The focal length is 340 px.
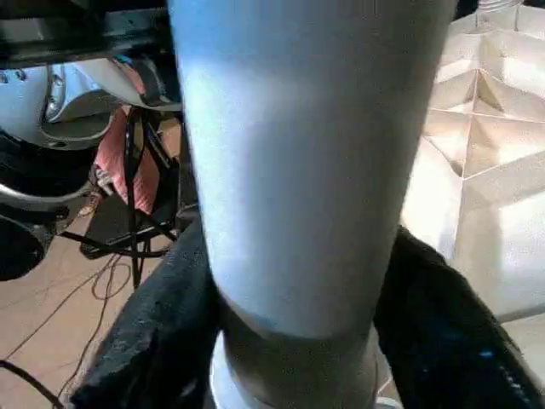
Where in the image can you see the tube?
(306, 170)

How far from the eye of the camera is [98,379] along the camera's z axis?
2.15 inches
